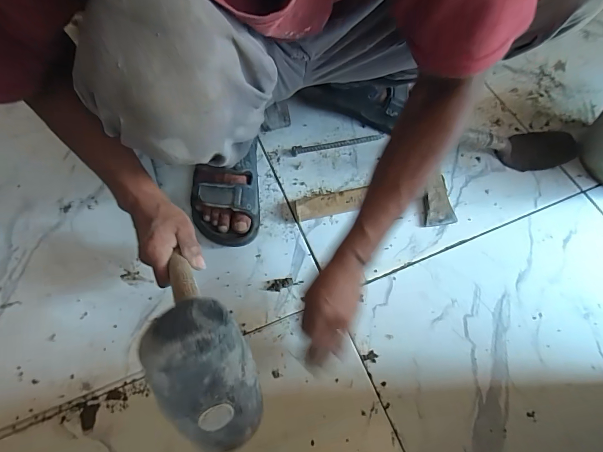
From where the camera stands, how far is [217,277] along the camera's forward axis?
1.768ft

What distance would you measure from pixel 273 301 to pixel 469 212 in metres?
0.375

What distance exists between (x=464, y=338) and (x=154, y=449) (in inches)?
17.77

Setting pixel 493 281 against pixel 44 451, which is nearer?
pixel 44 451

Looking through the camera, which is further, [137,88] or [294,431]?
[294,431]

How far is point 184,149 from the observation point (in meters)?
0.249

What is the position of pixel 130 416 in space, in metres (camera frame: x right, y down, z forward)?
(-0.227, 0.254, 0.455)

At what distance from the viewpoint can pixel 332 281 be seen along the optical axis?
1.347 ft

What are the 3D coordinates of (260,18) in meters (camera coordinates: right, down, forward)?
(-0.026, -0.133, 0.220)

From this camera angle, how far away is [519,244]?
575 millimetres

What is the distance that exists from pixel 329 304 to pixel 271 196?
0.265 metres

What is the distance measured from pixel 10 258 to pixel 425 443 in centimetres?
67.0

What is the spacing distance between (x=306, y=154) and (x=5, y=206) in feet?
1.731

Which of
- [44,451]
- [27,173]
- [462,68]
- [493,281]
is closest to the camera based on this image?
[462,68]

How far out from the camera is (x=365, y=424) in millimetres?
456

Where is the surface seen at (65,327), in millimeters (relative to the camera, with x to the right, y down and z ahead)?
(-343, 147, 496)

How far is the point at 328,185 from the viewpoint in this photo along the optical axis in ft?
2.028

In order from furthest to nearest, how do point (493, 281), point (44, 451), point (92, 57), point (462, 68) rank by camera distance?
1. point (493, 281)
2. point (44, 451)
3. point (462, 68)
4. point (92, 57)

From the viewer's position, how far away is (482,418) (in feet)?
1.510

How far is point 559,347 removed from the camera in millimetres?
502

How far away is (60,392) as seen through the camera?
1.496ft

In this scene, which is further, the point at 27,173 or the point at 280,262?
the point at 27,173

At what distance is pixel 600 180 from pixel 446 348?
0.452 m
